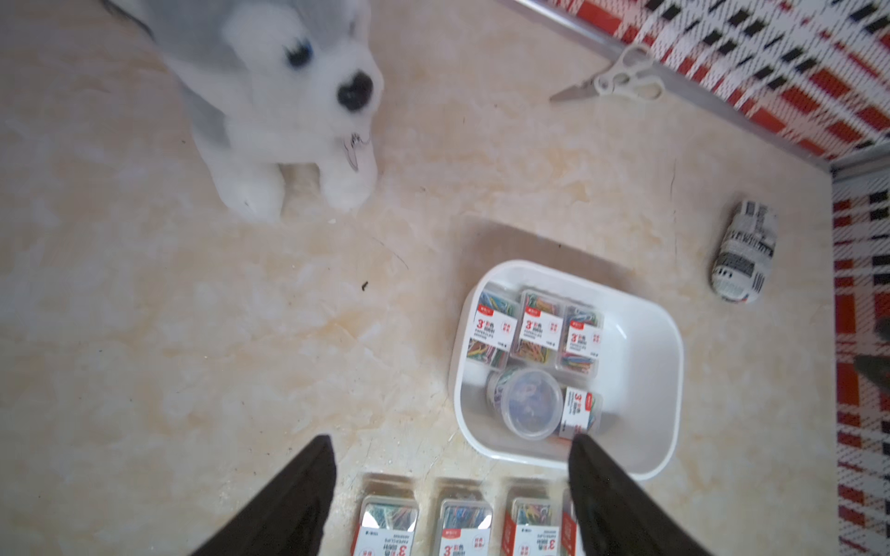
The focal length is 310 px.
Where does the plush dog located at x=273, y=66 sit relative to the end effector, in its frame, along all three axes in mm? 80 mm to the left, then 103 mm up, then 104 mm forward
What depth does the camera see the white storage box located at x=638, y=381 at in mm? about 369 mm
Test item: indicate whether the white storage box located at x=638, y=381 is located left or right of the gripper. right
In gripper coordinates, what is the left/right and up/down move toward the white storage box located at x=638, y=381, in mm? 222 mm to the right, then 183 mm down
